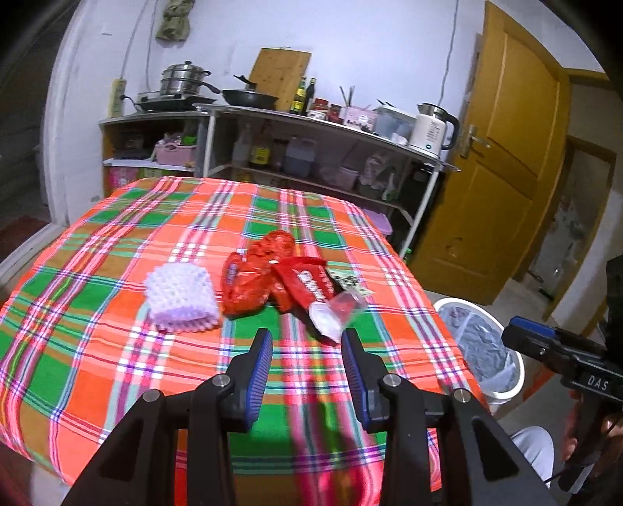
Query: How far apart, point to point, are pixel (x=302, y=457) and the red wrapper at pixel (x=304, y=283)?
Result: Approx. 17.1 cm.
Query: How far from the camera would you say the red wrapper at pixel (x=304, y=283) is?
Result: Approx. 25.5 cm.
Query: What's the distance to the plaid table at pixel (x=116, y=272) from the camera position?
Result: Approx. 21.4 cm.
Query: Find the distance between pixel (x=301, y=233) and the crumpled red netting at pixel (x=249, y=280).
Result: Approx. 19.7 cm.
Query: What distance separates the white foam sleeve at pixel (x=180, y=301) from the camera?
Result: Approx. 16.9 cm.
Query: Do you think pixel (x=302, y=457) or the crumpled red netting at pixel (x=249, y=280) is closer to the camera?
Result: Pixel (x=302, y=457).
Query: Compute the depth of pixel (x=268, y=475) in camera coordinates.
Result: Approx. 11.0 cm.
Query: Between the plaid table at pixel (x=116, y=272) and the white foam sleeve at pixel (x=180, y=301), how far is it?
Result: Approx. 13.4 cm.
